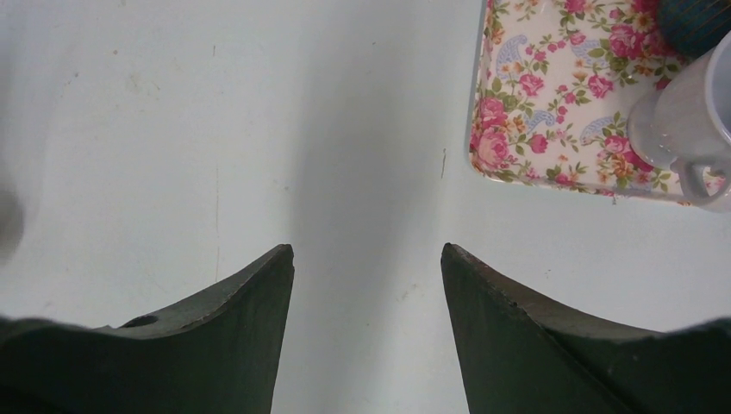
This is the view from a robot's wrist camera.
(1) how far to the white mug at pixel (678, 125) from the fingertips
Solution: 22.2 cm
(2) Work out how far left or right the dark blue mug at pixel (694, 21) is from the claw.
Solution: 22.7 cm to the right
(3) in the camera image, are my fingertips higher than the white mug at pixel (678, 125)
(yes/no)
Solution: No
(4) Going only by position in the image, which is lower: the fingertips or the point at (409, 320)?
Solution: The point at (409, 320)
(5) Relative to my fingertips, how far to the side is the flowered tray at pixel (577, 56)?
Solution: 17.1 cm to the right
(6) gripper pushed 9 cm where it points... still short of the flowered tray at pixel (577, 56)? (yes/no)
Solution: Yes
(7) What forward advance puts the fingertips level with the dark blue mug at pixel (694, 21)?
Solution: 18.3 cm
